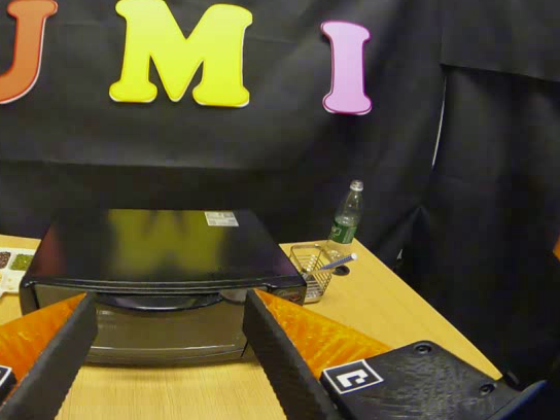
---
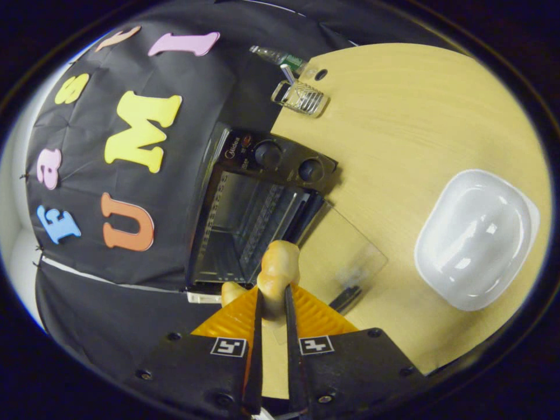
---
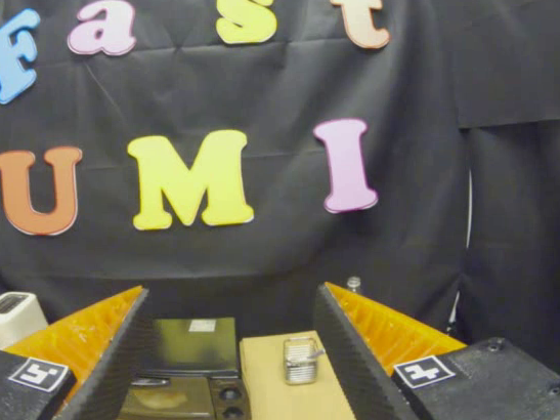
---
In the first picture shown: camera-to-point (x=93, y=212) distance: 410 mm.
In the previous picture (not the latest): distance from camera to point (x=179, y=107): 515 mm.
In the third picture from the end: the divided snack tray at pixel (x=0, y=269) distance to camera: 423 mm.
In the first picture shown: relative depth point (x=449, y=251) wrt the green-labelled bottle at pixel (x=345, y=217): 295 mm.
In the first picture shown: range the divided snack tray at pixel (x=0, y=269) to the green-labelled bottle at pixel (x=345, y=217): 683 mm.
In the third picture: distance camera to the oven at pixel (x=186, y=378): 427 mm.
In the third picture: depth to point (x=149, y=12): 799 mm.
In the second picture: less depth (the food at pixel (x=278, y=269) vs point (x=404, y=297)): The food at pixel (x=278, y=269).
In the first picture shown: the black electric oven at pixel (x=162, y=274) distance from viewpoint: 322 mm.
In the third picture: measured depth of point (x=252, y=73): 890 mm.
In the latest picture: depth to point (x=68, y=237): 826 mm.
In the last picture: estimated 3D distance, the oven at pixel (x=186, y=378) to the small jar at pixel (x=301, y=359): 309 mm.
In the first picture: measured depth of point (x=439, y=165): 995 mm.
